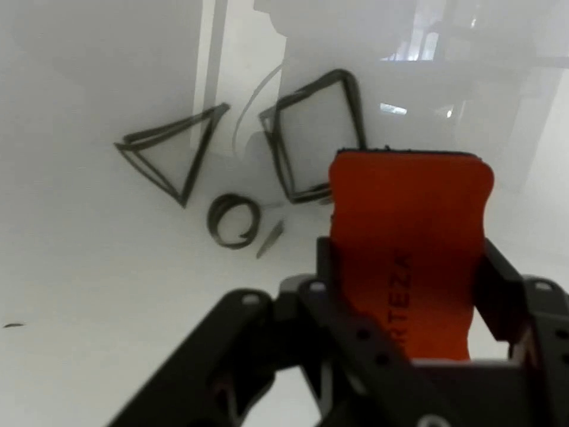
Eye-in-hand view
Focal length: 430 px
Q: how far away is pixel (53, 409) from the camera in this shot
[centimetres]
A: roughly 34 centimetres
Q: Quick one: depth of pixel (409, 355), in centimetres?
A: roughly 16 centimetres
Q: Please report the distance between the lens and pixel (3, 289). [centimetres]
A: roughly 32 centimetres
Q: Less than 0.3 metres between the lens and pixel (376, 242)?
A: yes
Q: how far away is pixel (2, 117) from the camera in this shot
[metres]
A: roughly 0.29 metres
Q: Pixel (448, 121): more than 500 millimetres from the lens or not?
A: no
